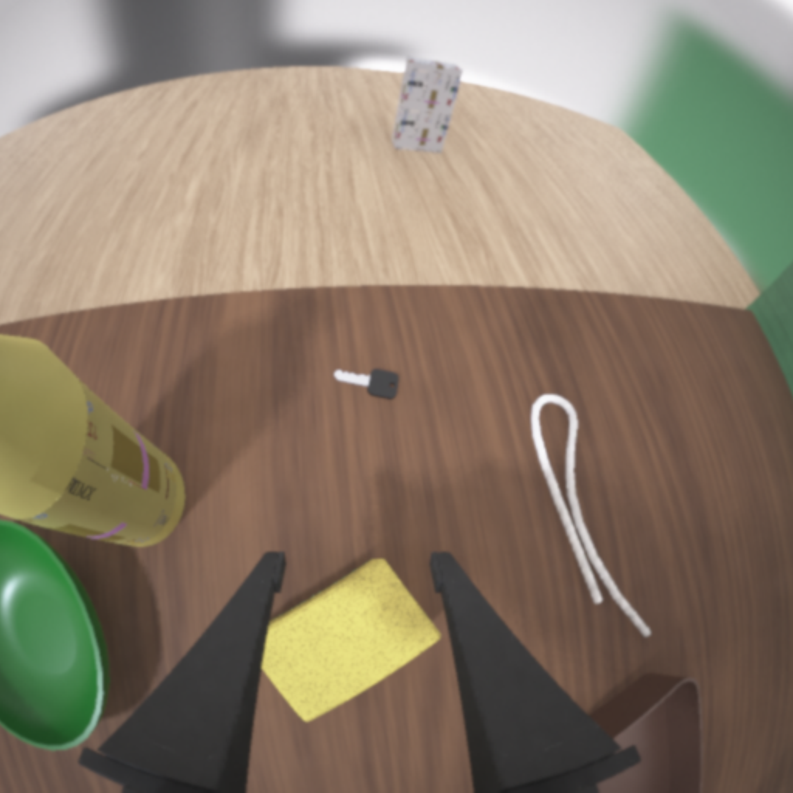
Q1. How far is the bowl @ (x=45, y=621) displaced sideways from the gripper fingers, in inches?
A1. 8.3 left

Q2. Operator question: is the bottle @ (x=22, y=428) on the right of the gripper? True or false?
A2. False

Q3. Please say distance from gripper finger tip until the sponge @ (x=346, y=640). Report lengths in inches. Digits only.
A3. 2.6

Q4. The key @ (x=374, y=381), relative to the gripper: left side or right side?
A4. right

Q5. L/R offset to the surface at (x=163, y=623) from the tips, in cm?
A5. 12.0 left

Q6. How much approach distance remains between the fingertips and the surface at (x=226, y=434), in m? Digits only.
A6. 0.111

